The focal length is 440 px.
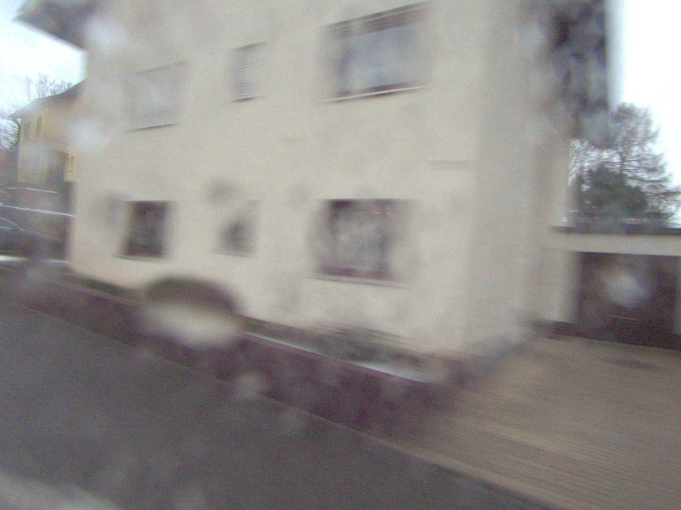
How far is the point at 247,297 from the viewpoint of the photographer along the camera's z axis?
722 cm

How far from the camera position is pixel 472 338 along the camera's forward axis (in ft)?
17.3

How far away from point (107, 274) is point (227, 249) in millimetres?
3423

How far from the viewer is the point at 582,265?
11.2 m

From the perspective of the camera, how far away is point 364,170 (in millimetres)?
6198

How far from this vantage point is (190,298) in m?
7.85

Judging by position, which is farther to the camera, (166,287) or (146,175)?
(146,175)

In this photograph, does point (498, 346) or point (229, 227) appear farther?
point (229, 227)

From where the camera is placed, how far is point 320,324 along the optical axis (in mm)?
6457

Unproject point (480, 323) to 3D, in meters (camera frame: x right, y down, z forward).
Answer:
(1.70, 0.80, 5.27)

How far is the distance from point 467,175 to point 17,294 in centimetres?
789

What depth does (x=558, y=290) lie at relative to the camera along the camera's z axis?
1147 cm

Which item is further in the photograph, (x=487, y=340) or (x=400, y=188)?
(x=400, y=188)

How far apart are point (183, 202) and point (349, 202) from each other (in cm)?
353

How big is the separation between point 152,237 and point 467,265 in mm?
6383

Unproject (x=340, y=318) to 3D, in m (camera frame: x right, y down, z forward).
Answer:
(0.01, 0.86, 6.24)

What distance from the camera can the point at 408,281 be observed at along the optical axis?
5755mm

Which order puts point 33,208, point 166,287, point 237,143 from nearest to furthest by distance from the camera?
point 166,287 < point 237,143 < point 33,208

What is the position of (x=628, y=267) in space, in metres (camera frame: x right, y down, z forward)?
(7.14, 0.29, 10.70)

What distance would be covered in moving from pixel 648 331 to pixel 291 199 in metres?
9.27

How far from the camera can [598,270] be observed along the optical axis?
1104 centimetres

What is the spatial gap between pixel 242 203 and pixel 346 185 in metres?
2.16

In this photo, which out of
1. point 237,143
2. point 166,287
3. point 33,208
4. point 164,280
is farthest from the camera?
point 33,208
